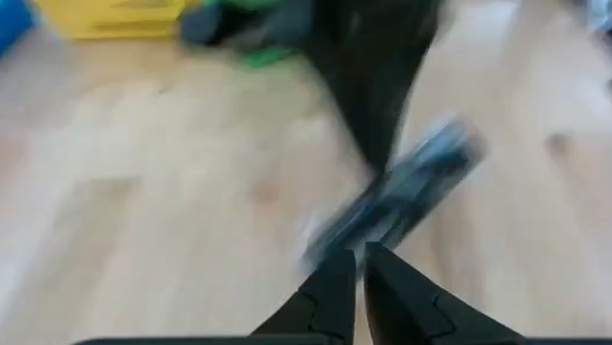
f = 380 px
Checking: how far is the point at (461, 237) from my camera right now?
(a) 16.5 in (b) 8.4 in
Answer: (b) 8.4 in
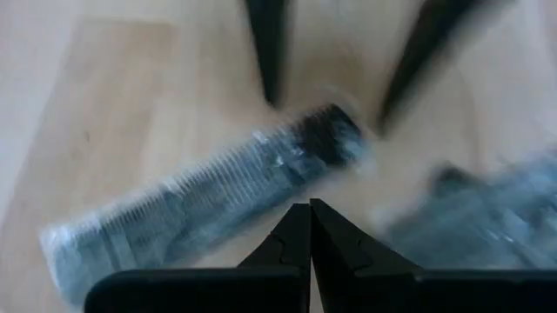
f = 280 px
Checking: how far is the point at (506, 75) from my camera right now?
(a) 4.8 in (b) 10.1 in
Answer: (a) 4.8 in
